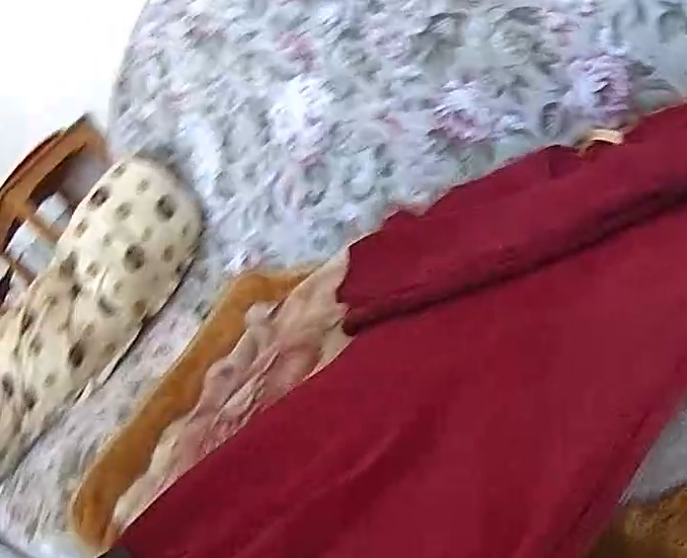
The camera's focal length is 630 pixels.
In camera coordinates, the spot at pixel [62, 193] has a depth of 64.9 inches.
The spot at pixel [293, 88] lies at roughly 33.2 inches from the camera.
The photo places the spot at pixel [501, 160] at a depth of 26.7 inches.
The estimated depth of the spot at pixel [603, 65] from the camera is 22.3 inches.
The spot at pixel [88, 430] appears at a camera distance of 32.0 inches.
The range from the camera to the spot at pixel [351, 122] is 31.2 inches.
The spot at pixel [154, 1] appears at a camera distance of 35.8 inches.
